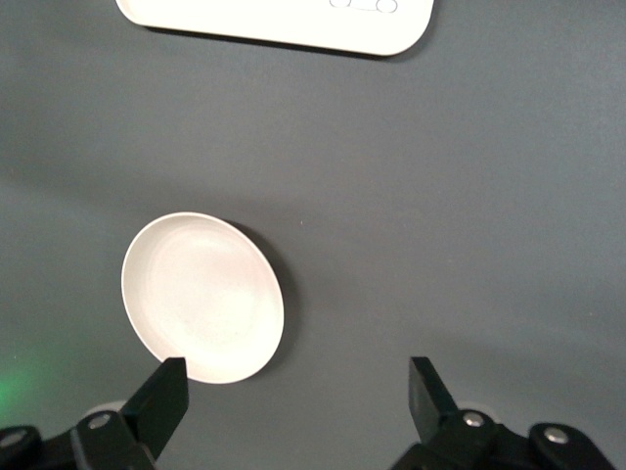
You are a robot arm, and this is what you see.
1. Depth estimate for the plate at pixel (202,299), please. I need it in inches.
17 inches
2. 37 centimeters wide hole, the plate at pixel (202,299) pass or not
yep
